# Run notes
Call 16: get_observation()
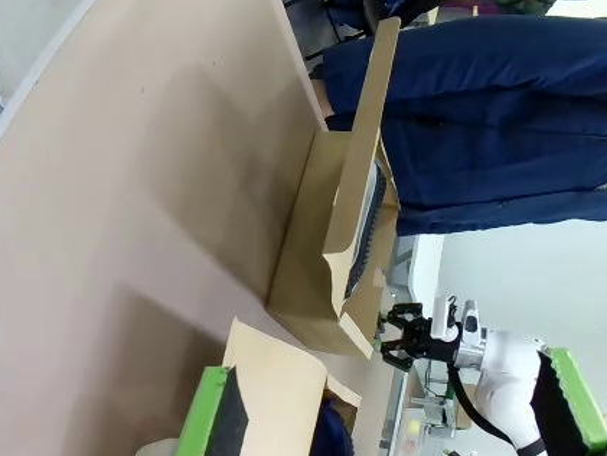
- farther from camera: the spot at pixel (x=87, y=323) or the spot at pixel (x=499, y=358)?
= spot at pixel (x=499, y=358)
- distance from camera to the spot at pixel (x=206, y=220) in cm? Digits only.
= 44.7
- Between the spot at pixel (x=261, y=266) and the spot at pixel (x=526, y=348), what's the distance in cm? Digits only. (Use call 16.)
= 65.4
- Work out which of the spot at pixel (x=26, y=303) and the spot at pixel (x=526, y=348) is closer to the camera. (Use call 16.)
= spot at pixel (x=26, y=303)
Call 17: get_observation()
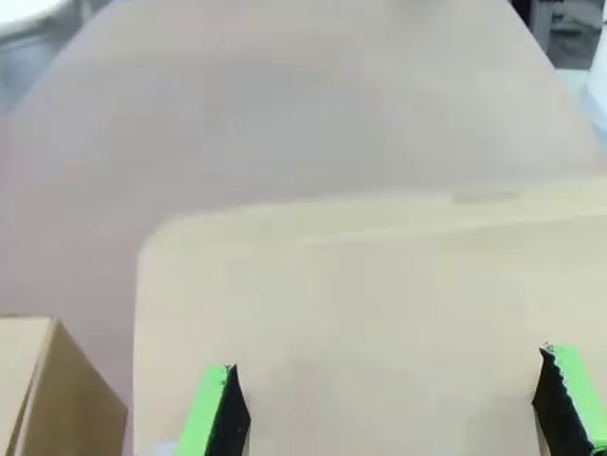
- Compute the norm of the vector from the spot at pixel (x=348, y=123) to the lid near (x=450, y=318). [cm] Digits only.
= 29.7
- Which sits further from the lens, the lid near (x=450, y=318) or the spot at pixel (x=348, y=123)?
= spot at pixel (x=348, y=123)
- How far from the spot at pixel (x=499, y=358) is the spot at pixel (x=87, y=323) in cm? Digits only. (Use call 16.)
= 81.0
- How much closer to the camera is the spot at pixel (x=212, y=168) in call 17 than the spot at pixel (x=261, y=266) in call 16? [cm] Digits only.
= 15.4
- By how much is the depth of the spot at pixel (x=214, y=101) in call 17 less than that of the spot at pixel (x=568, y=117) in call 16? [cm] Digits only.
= 28.6
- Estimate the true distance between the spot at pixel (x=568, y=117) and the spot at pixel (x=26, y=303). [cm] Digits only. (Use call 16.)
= 78.8
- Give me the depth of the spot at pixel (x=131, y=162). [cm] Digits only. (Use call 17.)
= 41.5
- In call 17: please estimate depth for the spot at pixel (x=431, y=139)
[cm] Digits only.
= 40.0
